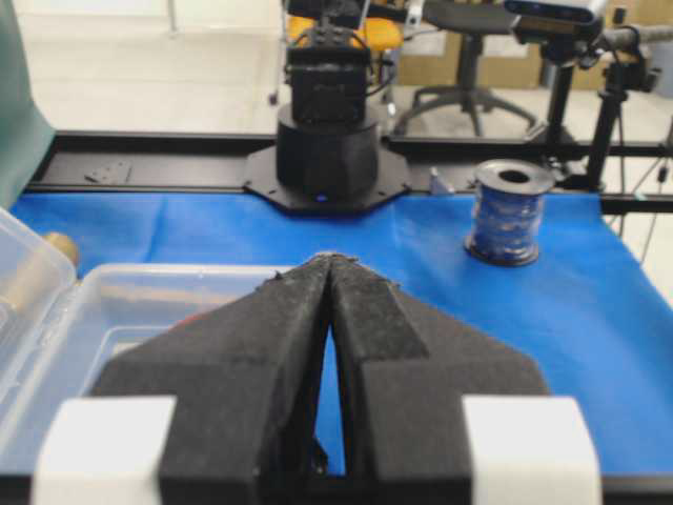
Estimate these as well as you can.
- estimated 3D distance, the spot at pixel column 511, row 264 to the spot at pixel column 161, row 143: 48.4 cm
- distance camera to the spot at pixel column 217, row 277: 50.5 cm
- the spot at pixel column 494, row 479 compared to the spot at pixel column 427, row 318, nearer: the spot at pixel column 494, row 479
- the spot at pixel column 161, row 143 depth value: 88.2 cm
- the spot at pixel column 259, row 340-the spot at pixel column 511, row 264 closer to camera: the spot at pixel column 259, row 340
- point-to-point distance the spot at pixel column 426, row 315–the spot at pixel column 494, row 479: 4.2 cm
